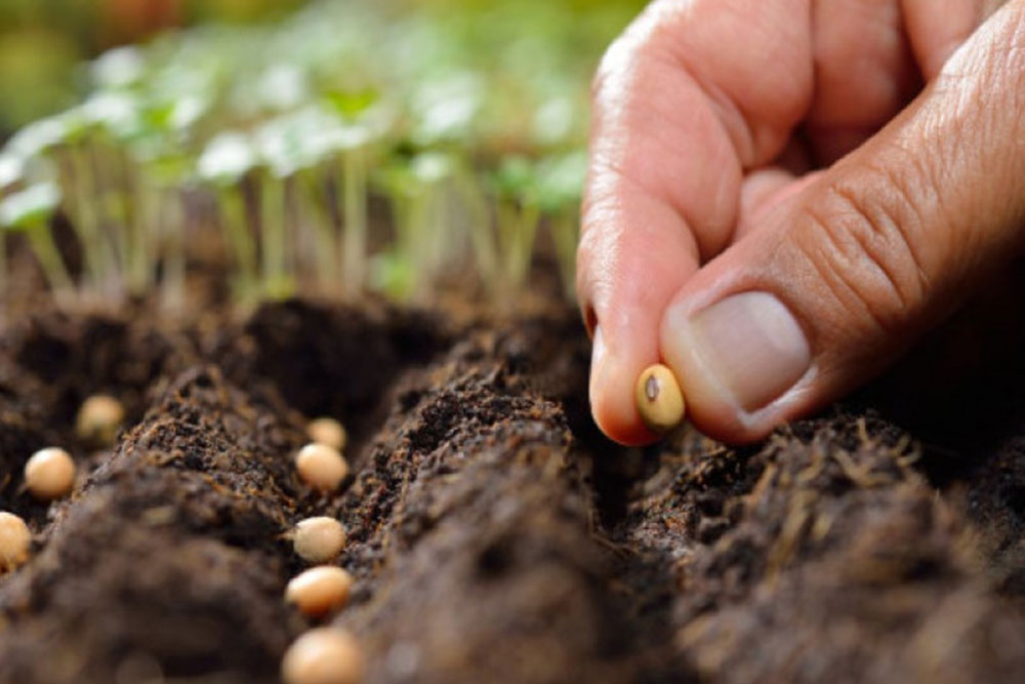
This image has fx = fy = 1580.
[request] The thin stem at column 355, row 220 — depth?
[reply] 30.3 cm
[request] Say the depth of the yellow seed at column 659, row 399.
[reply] 19.4 cm
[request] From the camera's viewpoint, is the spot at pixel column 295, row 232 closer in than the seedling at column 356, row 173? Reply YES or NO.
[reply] NO
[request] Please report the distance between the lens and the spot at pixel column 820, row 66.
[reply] 23.6 cm
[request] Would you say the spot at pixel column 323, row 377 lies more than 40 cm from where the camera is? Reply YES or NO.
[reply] NO
